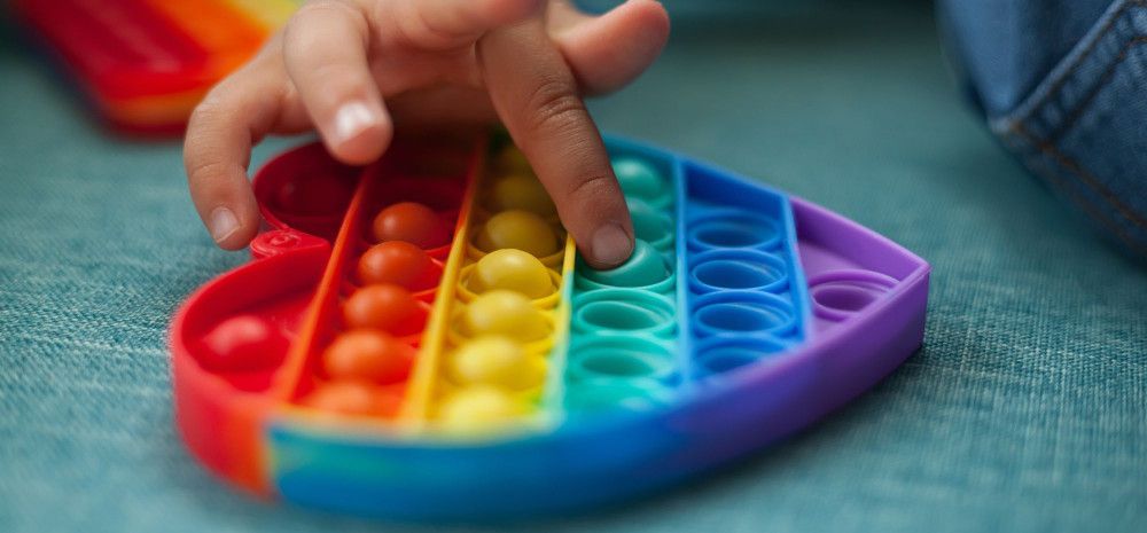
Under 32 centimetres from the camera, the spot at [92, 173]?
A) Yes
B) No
B
